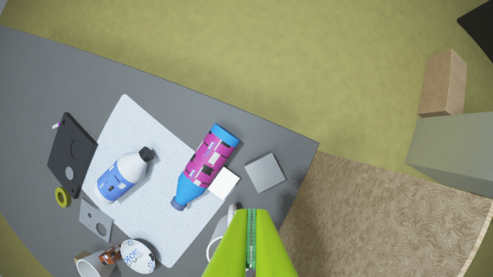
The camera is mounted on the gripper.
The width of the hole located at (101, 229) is 3.8 centimeters.
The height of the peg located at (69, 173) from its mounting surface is 0.8 centimeters.
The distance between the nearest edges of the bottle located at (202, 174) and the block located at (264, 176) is 3.0 centimeters.
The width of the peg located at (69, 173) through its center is 3.4 centimeters.
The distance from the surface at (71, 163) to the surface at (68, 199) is 11.0 centimeters.
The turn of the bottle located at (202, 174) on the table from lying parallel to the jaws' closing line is 55 degrees.
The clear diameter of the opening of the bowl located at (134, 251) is 9.1 centimeters.
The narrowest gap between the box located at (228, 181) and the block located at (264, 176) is 2.1 centimeters.
